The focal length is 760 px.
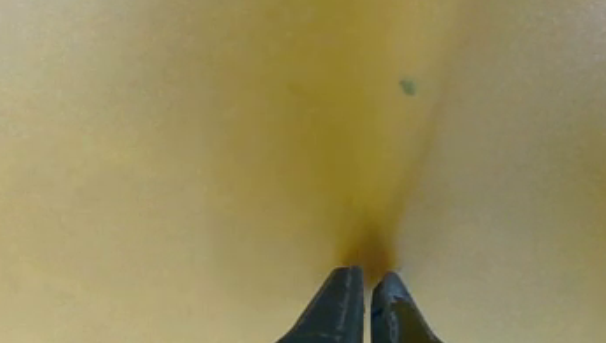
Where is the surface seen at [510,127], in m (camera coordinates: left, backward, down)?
(-0.037, -0.135, -0.008)

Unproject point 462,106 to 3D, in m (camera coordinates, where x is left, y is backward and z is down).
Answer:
(-0.028, -0.133, -0.011)

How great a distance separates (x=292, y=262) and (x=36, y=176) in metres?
0.05

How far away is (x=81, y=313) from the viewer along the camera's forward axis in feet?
0.51

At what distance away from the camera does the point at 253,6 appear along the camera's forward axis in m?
0.13

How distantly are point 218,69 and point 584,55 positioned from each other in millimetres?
63

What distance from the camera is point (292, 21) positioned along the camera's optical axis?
0.421 feet

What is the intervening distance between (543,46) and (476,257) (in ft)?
0.14

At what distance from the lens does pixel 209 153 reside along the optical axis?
140 mm

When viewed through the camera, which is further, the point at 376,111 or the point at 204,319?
the point at 204,319

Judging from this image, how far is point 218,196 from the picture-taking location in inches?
5.63

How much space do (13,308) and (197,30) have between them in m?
0.07

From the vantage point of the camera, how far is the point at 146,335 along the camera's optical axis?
0.517ft

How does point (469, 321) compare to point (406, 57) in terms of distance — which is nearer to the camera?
point (406, 57)

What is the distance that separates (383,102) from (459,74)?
1.4 centimetres

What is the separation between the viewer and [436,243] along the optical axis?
146mm

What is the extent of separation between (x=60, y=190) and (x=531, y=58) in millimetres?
88

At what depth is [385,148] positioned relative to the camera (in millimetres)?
138

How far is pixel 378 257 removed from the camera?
0.15 meters

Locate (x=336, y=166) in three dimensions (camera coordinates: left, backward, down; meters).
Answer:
(-0.006, -0.139, -0.001)
